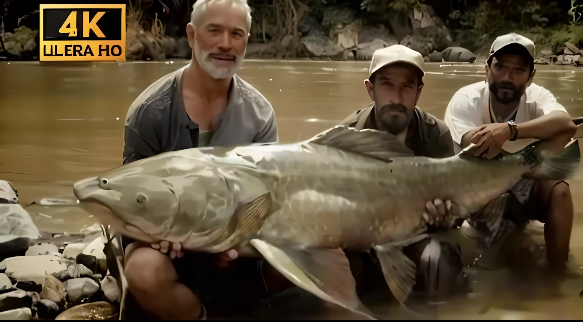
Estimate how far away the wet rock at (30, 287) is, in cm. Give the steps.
Edges: (16, 284), (41, 287)
Real span: about 9.6 cm
Span in pixels = sqrt((41 - 16)^2 + (287 - 284)^2) = 25 px
Focal length: about 490 px
Depth = focal length * real span / span in pixels = 490 * 9.6 / 25 = 188.2 cm
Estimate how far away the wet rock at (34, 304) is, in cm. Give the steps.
Edges: (29, 291), (37, 317)
Real span: about 10.1 cm
Span in pixels = sqrt((37 - 29)^2 + (317 - 291)^2) = 27 px
Depth = focal length * real span / span in pixels = 490 * 10.1 / 27 = 183.3 cm
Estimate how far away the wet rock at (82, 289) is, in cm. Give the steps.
Edges: (64, 287), (99, 287)
Real span: about 13.3 cm
Span in pixels = 99 - 64 = 35 px
Depth = focal length * real span / span in pixels = 490 * 13.3 / 35 = 186.2 cm
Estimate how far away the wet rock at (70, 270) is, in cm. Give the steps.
Edges: (58, 261), (92, 272)
Real span: about 14.4 cm
Span in pixels = sqrt((92 - 58)^2 + (272 - 261)^2) = 36 px
Depth = focal length * real span / span in pixels = 490 * 14.4 / 36 = 196.0 cm
